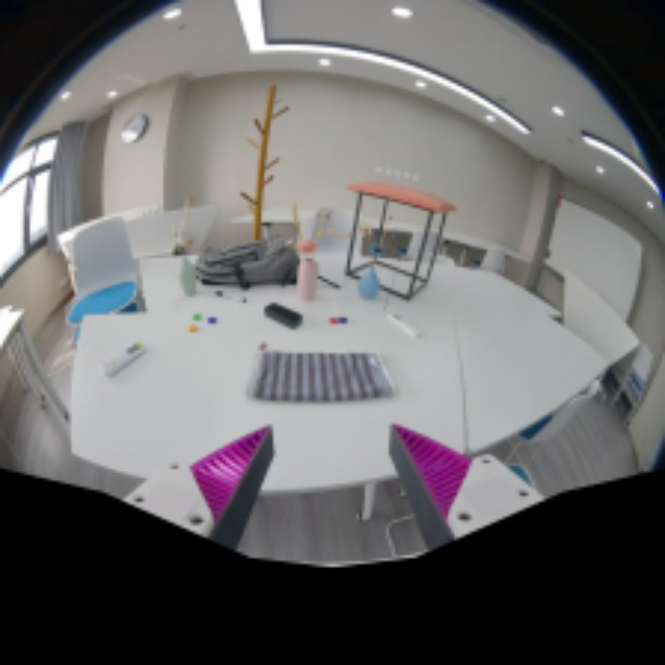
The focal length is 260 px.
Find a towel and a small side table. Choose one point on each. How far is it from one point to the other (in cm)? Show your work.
Towel: at (316, 375), depth ≈ 65.4 cm
Small side table: at (402, 194), depth ≈ 88.5 cm
Difference across the image ≈ 71.6 cm
Depth difference = 88.5 - 65.4 = 23.1 cm
Distance = sqrt(difference across the image^2 + depth difference^2) = sqrt(71.6^2 + 23.1^2) = 75.2 cm
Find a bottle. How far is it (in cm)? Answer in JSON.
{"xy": [307, 274], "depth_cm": 93.8}
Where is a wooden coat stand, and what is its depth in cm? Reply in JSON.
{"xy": [265, 155], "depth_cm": 121.8}
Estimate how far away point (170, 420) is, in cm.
46.5
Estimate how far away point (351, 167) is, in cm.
260.4
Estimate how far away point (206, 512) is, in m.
0.065
